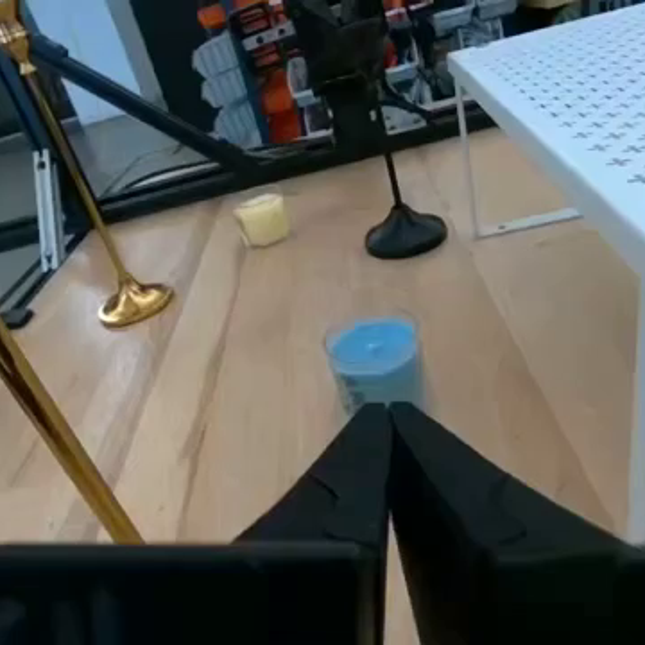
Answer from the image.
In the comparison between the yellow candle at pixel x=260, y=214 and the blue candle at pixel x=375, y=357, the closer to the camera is the blue candle.
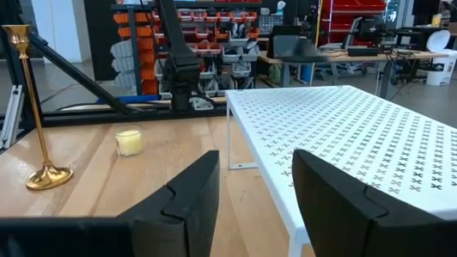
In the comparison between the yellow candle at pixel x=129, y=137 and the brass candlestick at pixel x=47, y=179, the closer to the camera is the brass candlestick.
